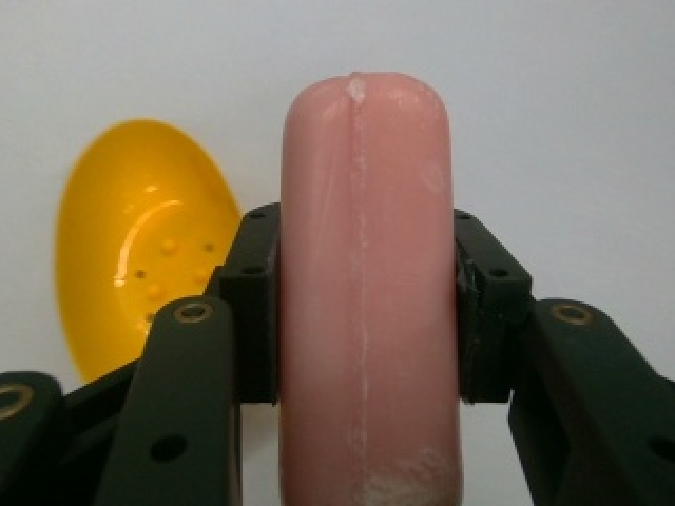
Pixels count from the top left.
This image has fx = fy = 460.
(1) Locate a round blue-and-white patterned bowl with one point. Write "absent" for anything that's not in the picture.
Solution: absent
(2) From this vantage point, how far off is the yellow bowl? Roughly is fine. Spell it out. Write "absent" for anything that's not in the picture.
Solution: One hundred ninety-seven millimetres
(3) What distance is the surface at column 665, row 201 from the camera at? Roughly is fine. Spell it out.
Solution: Two hundred forty-five millimetres
